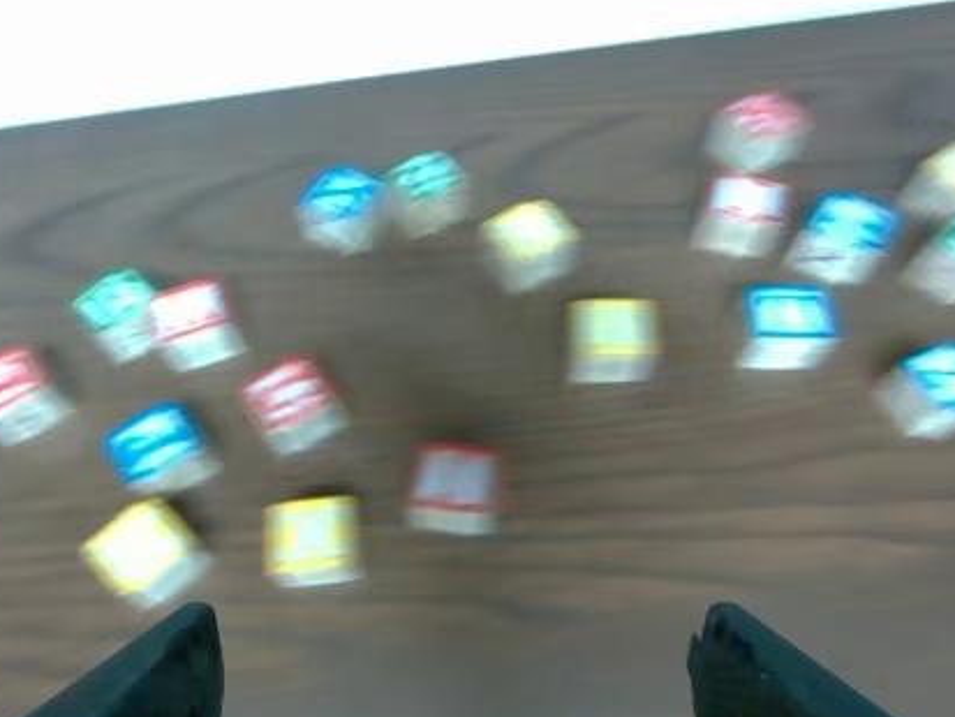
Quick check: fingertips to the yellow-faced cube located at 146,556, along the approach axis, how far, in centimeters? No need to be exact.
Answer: 18 cm
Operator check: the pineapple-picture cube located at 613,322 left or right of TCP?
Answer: Right
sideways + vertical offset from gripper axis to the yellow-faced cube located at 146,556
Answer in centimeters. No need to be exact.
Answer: Left: 13 cm, down: 13 cm
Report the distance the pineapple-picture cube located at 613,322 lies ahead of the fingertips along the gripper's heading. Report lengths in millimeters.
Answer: 264 mm
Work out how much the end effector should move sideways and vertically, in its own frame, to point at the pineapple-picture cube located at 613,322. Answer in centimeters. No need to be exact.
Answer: Right: 8 cm, down: 6 cm
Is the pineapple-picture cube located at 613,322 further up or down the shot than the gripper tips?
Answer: Up
